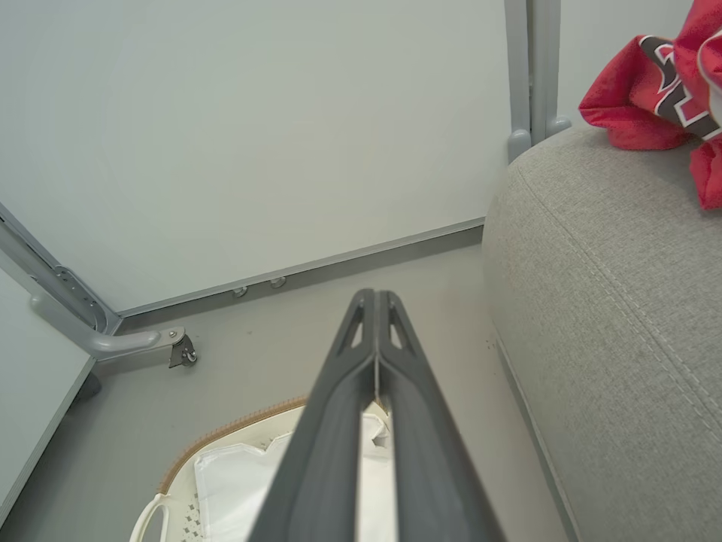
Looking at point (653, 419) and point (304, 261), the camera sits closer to point (653, 419).
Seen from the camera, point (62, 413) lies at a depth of 70.4 centimeters.
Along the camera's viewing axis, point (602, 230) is 27.2 centimeters out.
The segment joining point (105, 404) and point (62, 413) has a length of 11.3 centimeters.
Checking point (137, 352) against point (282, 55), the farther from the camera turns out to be point (137, 352).
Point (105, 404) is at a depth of 81.4 centimeters.
